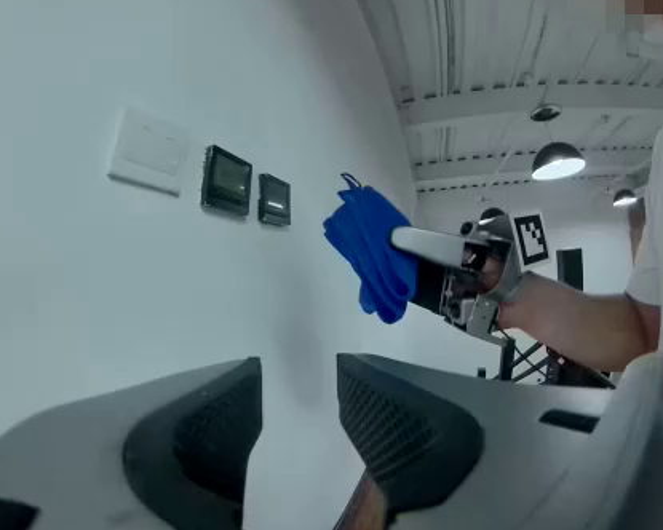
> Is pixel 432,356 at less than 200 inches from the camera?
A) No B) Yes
B
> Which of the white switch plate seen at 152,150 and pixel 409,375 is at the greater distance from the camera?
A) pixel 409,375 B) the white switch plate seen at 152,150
B
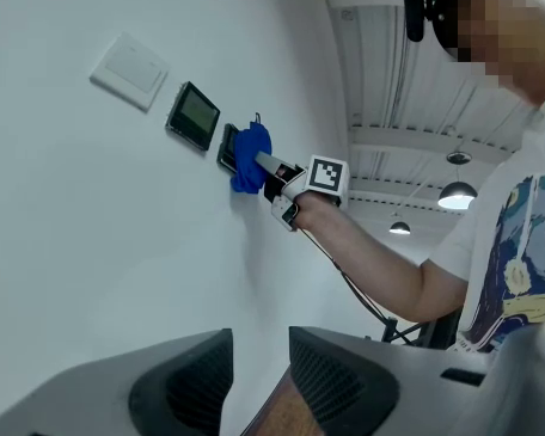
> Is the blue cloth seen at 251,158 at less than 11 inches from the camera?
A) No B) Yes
A
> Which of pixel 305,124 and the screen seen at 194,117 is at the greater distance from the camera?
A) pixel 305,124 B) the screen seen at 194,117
A
